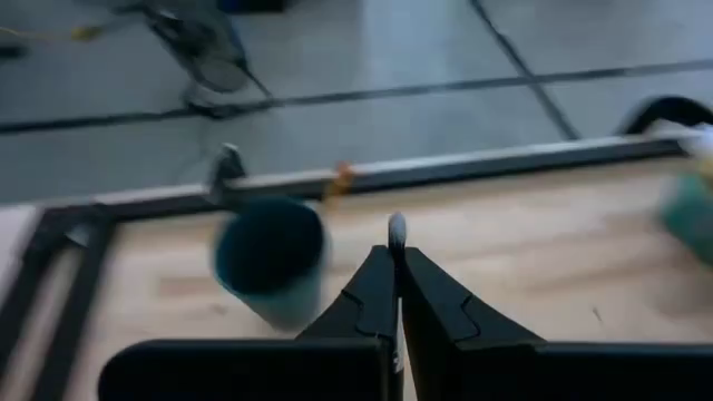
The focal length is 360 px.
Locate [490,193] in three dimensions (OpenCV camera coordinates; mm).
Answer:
(152, -12, 415)

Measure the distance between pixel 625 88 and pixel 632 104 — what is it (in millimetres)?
140

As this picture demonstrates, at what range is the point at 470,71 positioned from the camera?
2075mm

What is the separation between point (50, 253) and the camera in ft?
1.157

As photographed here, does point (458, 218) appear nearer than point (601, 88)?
Yes

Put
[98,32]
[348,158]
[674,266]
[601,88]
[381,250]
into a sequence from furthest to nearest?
[98,32]
[601,88]
[348,158]
[674,266]
[381,250]

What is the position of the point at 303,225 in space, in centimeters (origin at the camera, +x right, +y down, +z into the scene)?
(-4.2, 1.7, 27.5)

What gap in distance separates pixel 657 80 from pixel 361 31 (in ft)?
5.780

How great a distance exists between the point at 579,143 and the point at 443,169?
0.612 ft

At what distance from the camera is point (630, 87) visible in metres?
1.985

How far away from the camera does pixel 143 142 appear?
1.719 meters

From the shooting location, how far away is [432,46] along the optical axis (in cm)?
224.9

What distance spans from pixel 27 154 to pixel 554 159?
2184 mm

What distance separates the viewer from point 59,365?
295 millimetres

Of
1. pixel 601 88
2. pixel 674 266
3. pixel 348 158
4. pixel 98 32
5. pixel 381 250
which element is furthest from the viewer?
pixel 98 32

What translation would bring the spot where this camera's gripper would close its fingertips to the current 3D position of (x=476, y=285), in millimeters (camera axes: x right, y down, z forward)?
(103, 60, 237)

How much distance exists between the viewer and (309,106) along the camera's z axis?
1.881m

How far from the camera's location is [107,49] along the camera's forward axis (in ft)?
7.299

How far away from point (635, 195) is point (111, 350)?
0.560 metres

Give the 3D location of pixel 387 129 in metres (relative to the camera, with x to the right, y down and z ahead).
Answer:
(0.138, -0.361, 1.764)

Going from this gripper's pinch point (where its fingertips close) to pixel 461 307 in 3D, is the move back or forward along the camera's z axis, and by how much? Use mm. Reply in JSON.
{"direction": "back", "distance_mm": 42}

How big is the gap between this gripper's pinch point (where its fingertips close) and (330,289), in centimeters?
24.6

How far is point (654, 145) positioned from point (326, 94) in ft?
5.499

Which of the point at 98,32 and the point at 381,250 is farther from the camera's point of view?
the point at 98,32

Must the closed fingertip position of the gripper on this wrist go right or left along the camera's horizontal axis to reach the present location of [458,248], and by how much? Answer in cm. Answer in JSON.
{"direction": "right", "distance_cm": 9.2}

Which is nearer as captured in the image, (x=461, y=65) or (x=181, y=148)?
(x=181, y=148)

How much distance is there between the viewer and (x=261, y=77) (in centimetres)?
203.8
